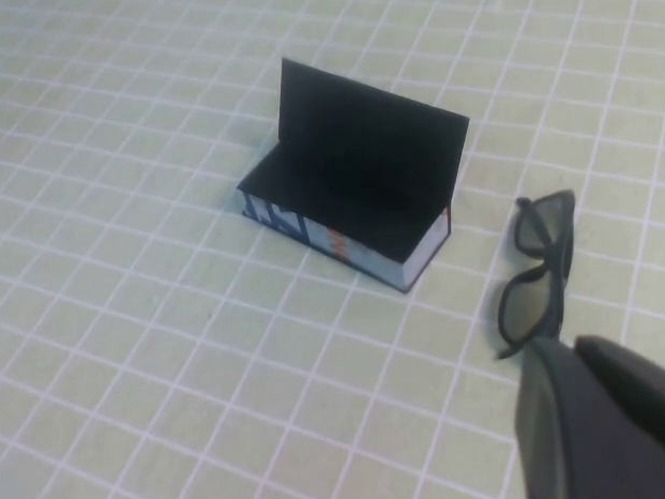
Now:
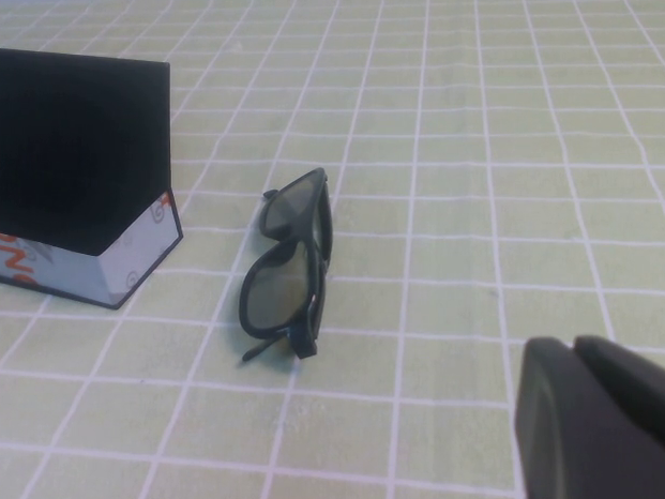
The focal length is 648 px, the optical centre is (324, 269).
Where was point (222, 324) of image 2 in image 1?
[481, 321]
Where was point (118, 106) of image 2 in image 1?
[425, 146]
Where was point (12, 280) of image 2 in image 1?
[332, 254]
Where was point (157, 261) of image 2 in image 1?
[433, 255]
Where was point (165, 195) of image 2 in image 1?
[446, 209]
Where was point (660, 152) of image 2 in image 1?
out of view
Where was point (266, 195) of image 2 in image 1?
[519, 201]
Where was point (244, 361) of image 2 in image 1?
[499, 358]
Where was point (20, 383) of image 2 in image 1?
[348, 342]
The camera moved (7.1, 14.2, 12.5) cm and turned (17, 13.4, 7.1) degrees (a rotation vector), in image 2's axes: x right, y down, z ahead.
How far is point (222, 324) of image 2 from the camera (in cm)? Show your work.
In image 1: (481, 321)
Lens distortion: small
Without the rotation = (481, 321) rotated by (-17, -13.4, -7.1) degrees = (349, 509)
Disparity in y = 509 − 324 = 185 px
Pixels from centre = 509 − 269 = 240 px
Depth = (focal length × move down − pixels from centre × move ahead) / disparity = (648 × 14.2 − 240 × 12.5) / 185 = (9201.6 − 3000) / 185 = 6201.6 / 185 = 33.5 cm
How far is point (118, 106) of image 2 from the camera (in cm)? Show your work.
In image 1: (425, 146)
Lens distortion: small
Without the rotation = (425, 146) rotated by (-17, -13.4, -7.1) degrees = (268, 339)
Disparity in y = 339 − 106 = 233 px
Pixels from centre = 339 − 269 = 70 px
Depth = (focal length × move down − pixels from centre × move ahead) / disparity = (648 × 14.2 − 70 × 12.5) / 233 = (9201.6 − 875) / 233 = 8326.6 / 233 = 35.7 cm
